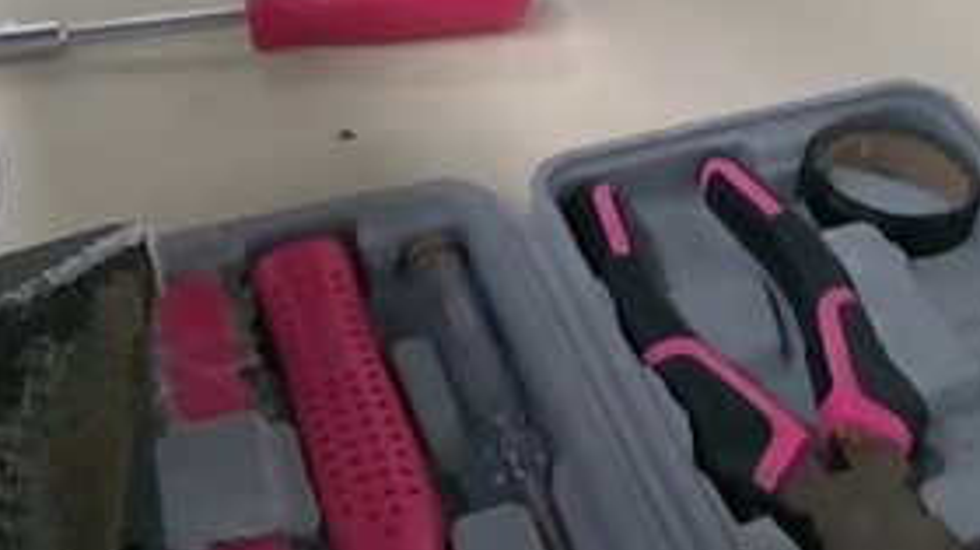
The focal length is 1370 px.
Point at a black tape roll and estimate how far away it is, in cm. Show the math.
Pixel: (852, 148)
Edge pixels: (806, 152), (973, 215)
Size in the image = sqrt((973 - 806)^2 + (215 - 152)^2) = 178 px
Real size ≈ 4.3 cm
Depth = focal length * real size / size in the image = 1370 * 4.3 / 178 = 33.1 cm
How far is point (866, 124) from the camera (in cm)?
35.9
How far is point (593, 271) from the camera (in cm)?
32.3
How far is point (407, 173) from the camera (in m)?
0.378
